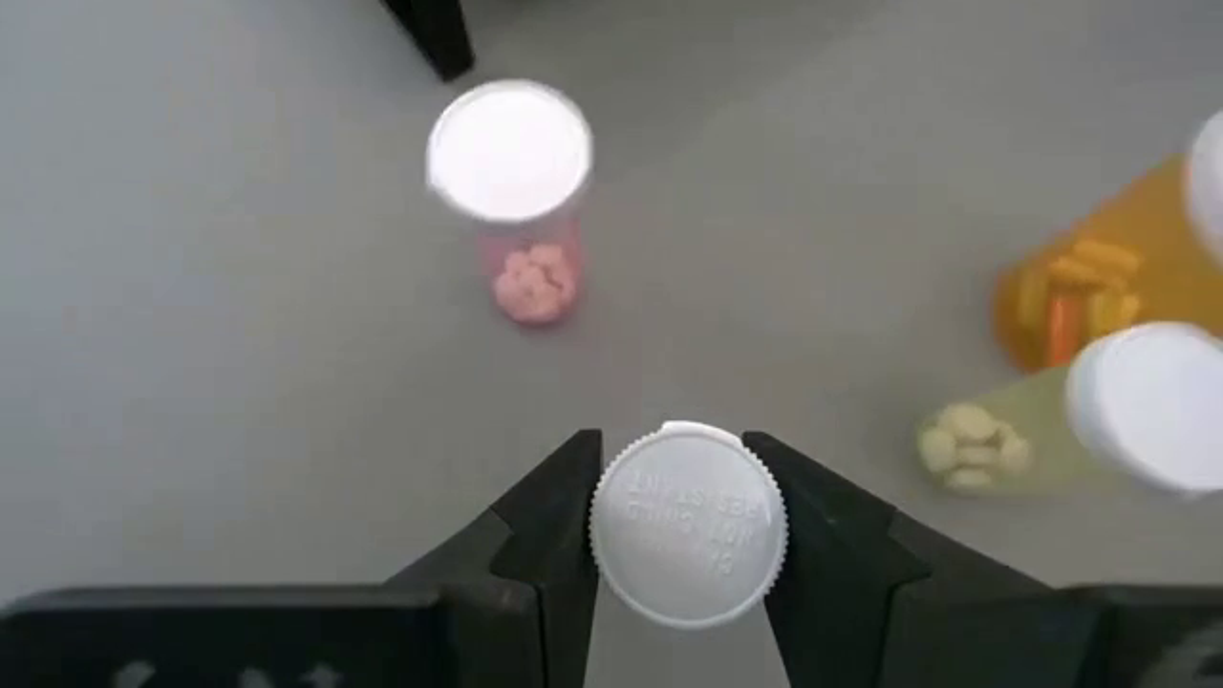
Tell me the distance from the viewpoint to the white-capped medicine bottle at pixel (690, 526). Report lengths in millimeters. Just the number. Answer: 80
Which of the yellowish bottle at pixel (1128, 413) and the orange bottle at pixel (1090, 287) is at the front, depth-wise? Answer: yellowish bottle
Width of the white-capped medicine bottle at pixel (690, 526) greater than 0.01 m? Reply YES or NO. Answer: YES
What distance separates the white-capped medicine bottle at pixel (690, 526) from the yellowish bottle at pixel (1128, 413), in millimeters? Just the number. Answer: 76
